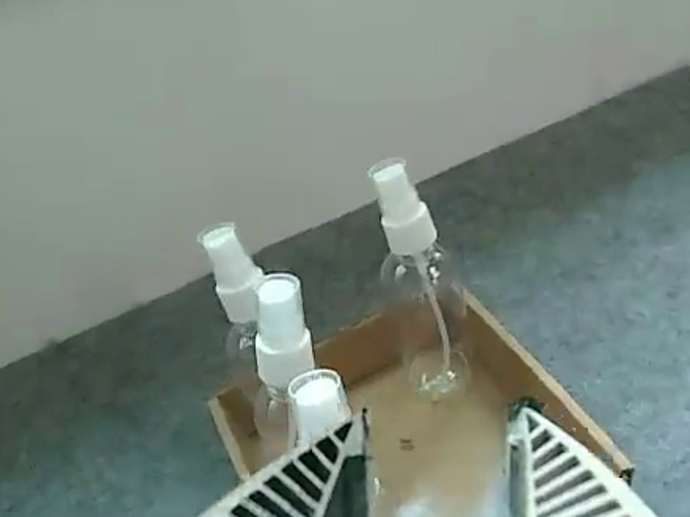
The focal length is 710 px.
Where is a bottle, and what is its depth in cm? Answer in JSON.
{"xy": [424, 292], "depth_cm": 34.5}
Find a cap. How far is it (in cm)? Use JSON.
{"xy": [406, 221], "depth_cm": 31.6}
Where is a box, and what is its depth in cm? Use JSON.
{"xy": [438, 451], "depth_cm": 37.0}
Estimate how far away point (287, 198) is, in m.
0.507
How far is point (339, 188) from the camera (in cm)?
52.2
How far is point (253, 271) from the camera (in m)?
0.303
